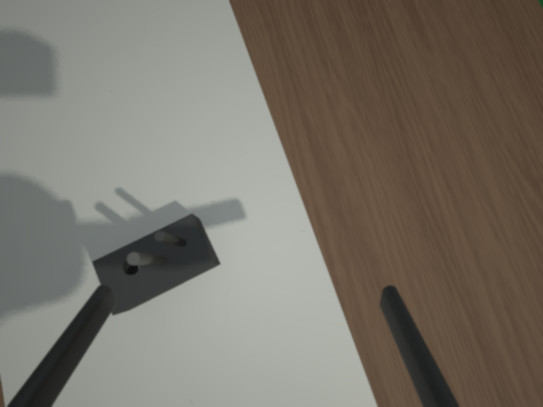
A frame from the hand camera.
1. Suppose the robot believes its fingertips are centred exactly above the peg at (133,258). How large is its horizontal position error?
roughly 6 cm
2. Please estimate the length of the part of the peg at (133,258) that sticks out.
roughly 4 cm
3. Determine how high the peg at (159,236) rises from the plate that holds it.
roughly 4 cm
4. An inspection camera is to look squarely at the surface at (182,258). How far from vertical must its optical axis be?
roughly 0 degrees
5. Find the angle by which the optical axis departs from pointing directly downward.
roughly 12 degrees
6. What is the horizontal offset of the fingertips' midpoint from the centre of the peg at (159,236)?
roughly 5 cm
